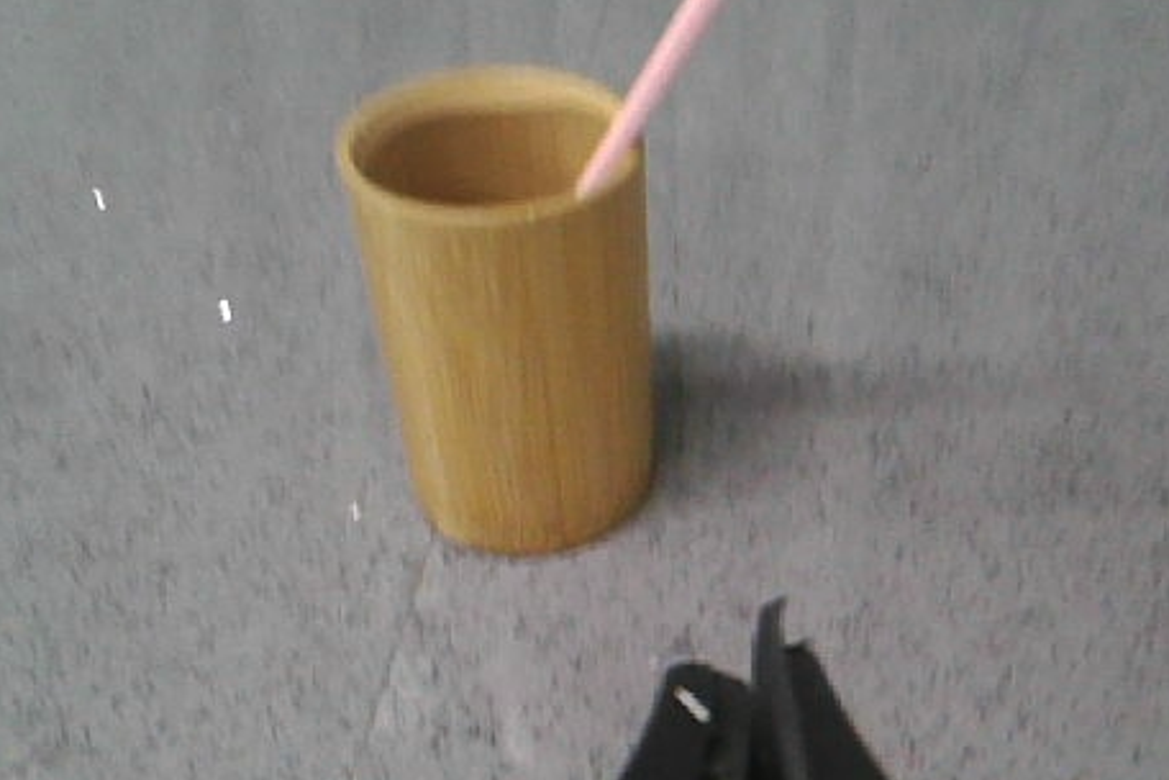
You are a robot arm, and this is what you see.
For the cup, the width is 7.7 centimeters.
Lengthwise, the cup comes in at around 14.6 centimeters.
